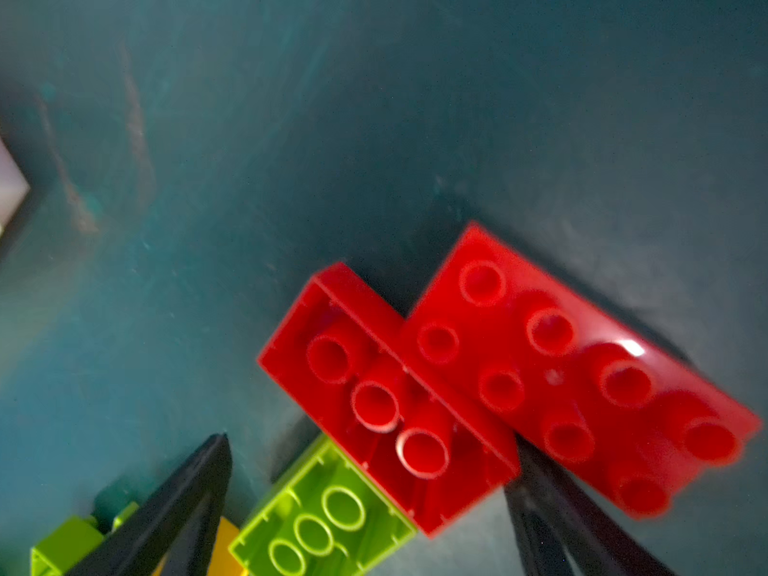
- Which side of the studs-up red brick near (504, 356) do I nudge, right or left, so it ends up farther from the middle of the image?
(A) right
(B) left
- B
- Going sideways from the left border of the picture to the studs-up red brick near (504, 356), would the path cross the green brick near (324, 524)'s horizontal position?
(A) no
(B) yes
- B
